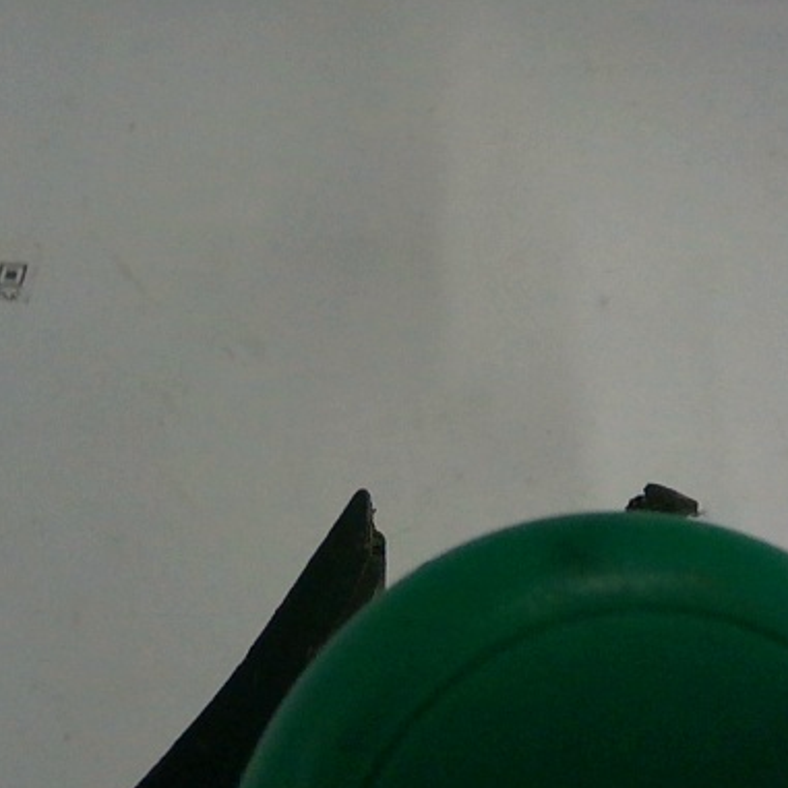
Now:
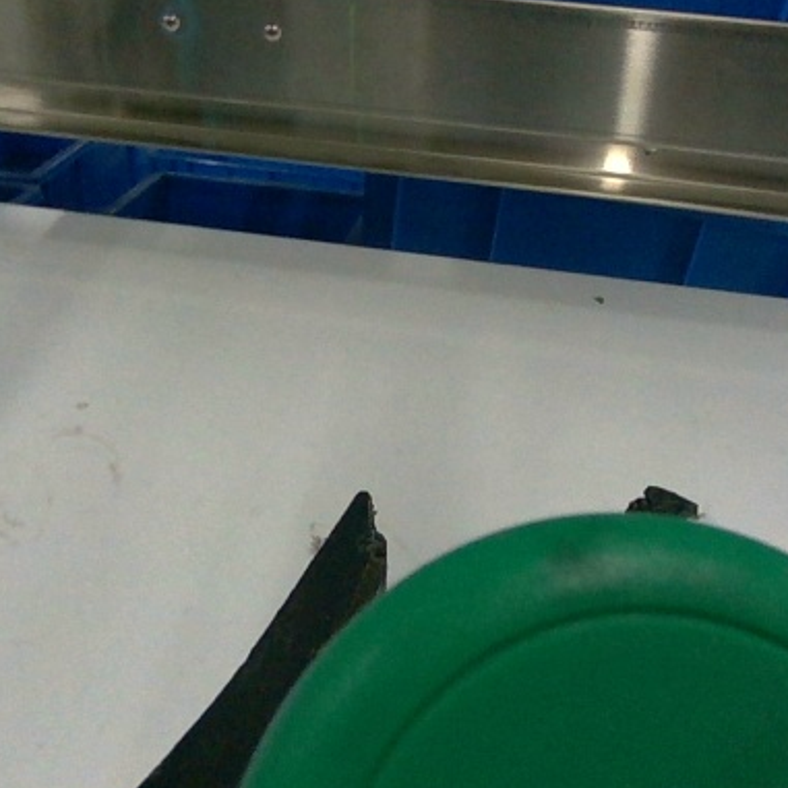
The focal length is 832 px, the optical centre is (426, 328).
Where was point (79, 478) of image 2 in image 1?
out of view
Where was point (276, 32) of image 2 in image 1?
out of view
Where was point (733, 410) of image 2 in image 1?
[647, 49]
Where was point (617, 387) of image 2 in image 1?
[479, 17]
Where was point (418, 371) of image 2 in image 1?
out of view
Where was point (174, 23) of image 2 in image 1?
out of view
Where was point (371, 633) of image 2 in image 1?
on the gripper
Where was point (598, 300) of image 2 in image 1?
out of view
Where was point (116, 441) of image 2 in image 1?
out of view
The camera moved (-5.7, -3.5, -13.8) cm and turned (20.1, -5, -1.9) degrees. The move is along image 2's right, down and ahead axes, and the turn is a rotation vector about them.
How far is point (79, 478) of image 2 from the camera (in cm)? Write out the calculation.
Match in image 1: out of view, so can't triangulate
Depth ≈ 39.7 cm
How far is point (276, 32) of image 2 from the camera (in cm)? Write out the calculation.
Match in image 1: out of view, so can't triangulate
Depth ≈ 42.3 cm
